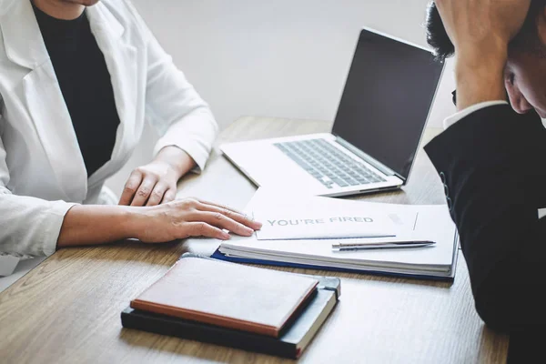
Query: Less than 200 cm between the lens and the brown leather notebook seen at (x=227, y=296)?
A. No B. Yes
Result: B
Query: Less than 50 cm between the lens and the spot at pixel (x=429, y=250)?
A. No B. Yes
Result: A
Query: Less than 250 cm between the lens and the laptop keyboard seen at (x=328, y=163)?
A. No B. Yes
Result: B
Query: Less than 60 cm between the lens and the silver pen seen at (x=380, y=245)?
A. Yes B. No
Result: B
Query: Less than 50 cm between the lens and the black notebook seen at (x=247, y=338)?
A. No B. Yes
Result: A
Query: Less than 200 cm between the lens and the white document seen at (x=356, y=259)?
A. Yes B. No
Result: A
